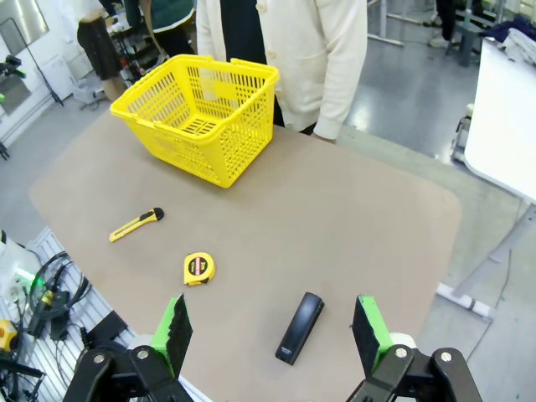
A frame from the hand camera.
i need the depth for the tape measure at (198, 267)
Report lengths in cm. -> Looks like 54.8 cm.
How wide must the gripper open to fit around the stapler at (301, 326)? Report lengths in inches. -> I'd say 1.3 in.
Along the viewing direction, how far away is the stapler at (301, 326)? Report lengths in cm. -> Roughly 43.4 cm.
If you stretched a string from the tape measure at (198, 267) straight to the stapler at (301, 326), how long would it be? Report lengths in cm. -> Close to 22.3 cm.
